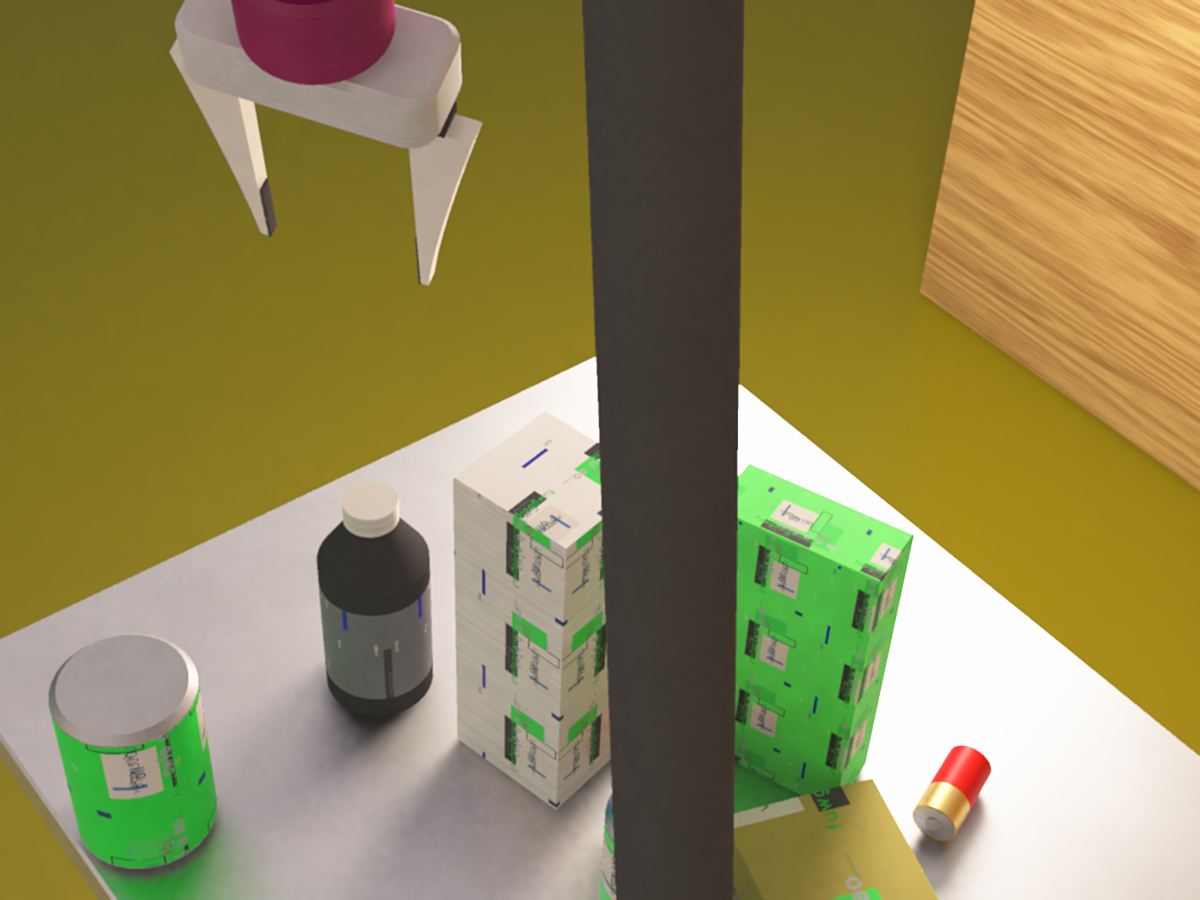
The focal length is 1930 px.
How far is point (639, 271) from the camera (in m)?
0.52
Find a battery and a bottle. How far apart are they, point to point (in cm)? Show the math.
Battery: pixel (952, 792), depth ≈ 104.5 cm
Bottle: pixel (375, 605), depth ≈ 103.8 cm
Difference across the image ≈ 32.8 cm
Depth difference = 104.5 − 103.8 = 0.7 cm
Straight-line distance = √(difference across the image² + depth difference²) = √(32.8² + 0.7²) = 32.8 cm
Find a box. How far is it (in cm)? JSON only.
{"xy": [811, 630], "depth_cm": 98.6}
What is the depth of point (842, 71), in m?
3.07
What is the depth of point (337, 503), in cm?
122.6
